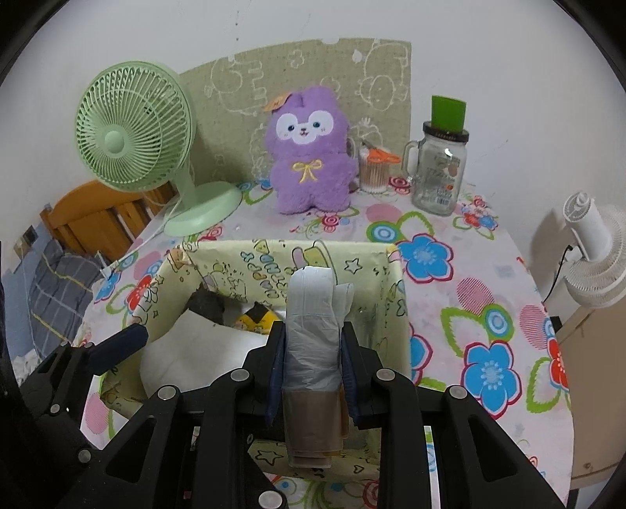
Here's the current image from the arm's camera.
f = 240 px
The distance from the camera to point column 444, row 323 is 22.0 centimeters.
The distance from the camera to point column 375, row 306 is 19.2 centimeters.
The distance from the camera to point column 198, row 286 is 22.1 centimeters.
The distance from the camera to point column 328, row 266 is 18.7 centimeters.
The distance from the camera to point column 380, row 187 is 39.6 centimeters.
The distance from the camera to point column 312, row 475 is 8.2 centimeters.
